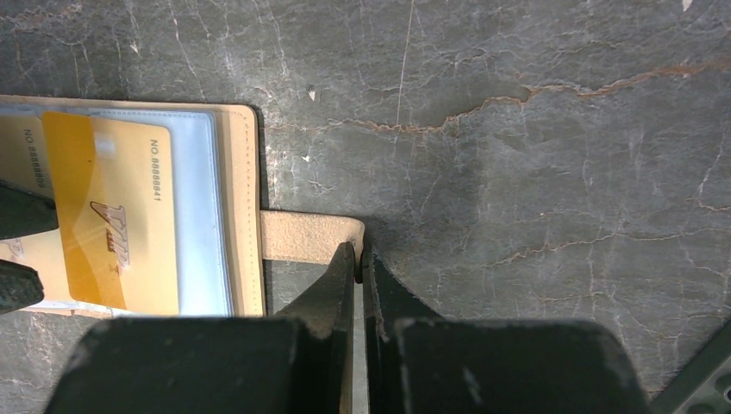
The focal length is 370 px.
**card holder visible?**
yes

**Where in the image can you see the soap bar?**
I don't see any soap bar in this image.

